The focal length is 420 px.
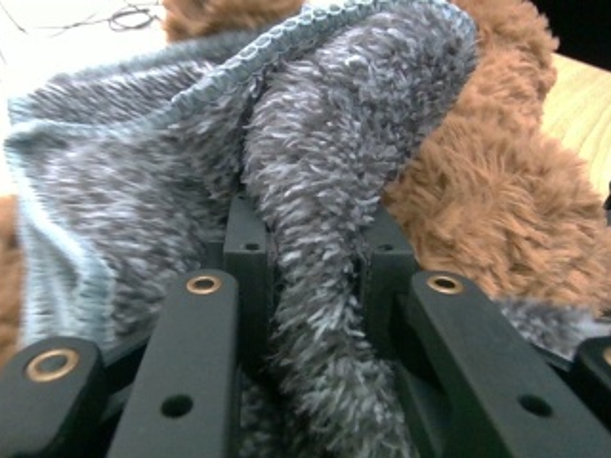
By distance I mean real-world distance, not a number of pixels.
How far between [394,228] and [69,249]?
0.07 m

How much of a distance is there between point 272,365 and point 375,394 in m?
0.02

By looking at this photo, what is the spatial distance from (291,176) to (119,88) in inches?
2.22

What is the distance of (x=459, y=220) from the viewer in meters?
0.14

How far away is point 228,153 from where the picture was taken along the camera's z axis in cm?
10.2

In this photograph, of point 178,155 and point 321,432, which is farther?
point 178,155

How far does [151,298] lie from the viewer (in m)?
0.09

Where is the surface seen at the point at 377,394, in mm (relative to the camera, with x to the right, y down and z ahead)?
(13, 31, 79)

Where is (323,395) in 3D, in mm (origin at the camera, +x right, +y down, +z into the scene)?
(3, 32, 79)

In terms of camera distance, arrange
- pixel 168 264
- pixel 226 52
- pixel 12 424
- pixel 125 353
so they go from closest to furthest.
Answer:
1. pixel 12 424
2. pixel 125 353
3. pixel 168 264
4. pixel 226 52

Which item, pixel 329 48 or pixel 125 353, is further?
pixel 329 48

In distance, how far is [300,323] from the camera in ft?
0.27

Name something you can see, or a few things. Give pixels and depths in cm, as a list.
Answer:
- grey fuzzy knitted garment [329,191]: 8.9 cm

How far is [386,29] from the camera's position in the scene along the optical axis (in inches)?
3.93

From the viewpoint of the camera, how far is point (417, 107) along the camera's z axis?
10.7 centimetres

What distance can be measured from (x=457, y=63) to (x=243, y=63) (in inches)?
2.17

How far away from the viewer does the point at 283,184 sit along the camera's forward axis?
9.0cm

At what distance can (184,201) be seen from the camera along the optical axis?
0.10m
